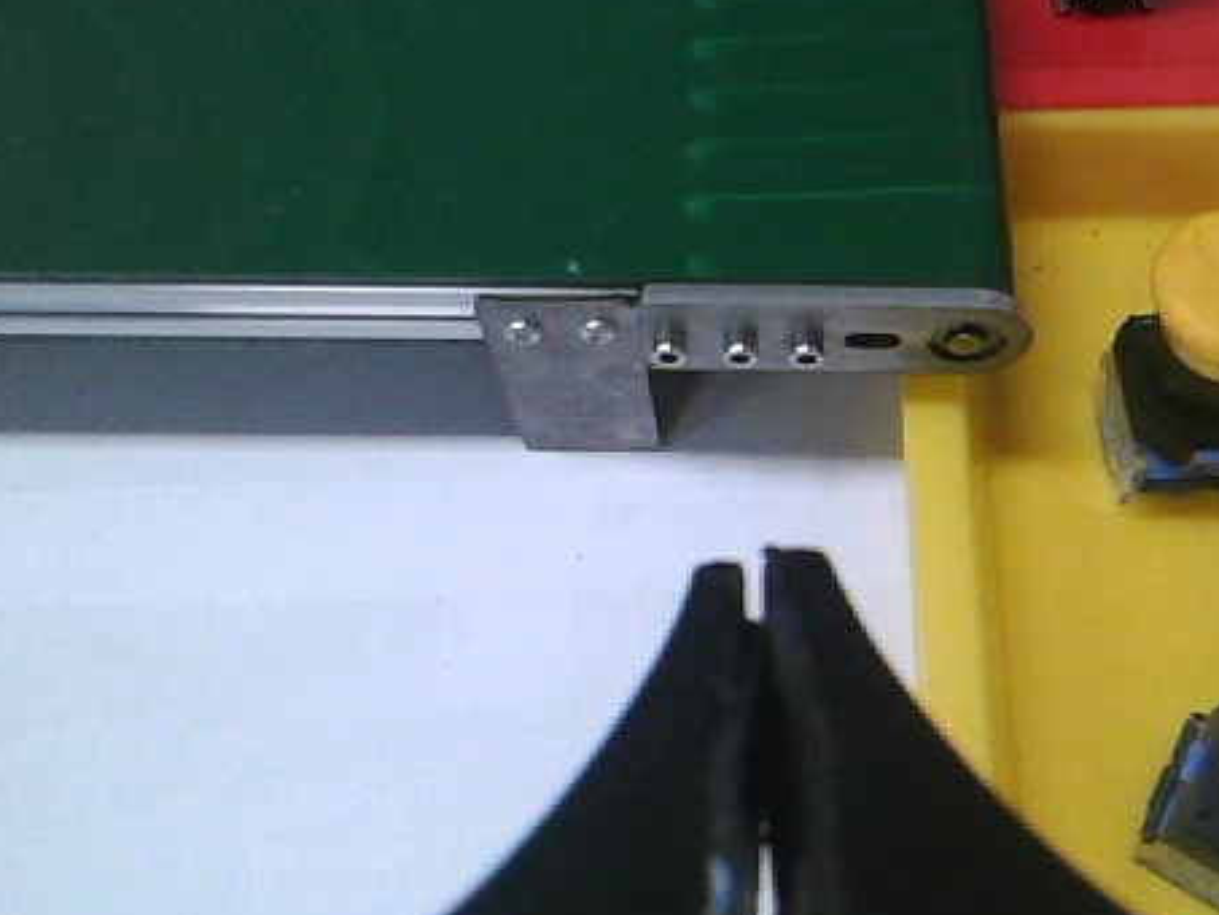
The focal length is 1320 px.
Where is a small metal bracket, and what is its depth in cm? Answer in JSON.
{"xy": [563, 351], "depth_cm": 28.4}
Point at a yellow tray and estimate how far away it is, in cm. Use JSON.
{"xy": [1091, 620], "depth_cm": 30.3}
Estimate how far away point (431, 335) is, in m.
0.28
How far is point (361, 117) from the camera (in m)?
0.29
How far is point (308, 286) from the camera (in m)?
0.27
